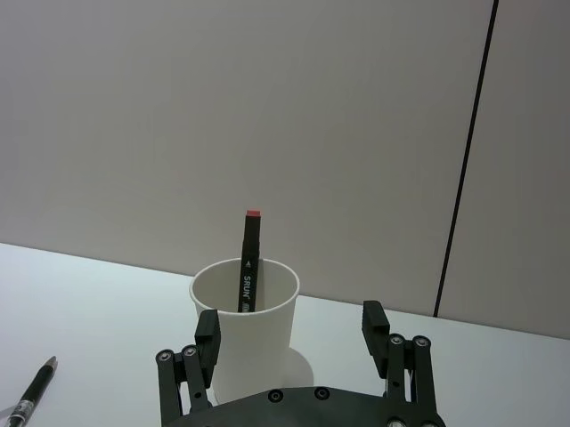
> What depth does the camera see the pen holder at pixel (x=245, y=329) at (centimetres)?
about 25.7 cm
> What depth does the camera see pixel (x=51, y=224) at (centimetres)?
about 53.7 cm
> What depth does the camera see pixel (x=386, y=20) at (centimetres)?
about 34.1 cm
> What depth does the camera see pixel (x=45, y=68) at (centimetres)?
about 45.1 cm
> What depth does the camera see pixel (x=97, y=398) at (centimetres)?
about 30.9 cm
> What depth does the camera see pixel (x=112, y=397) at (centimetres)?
about 31.1 cm
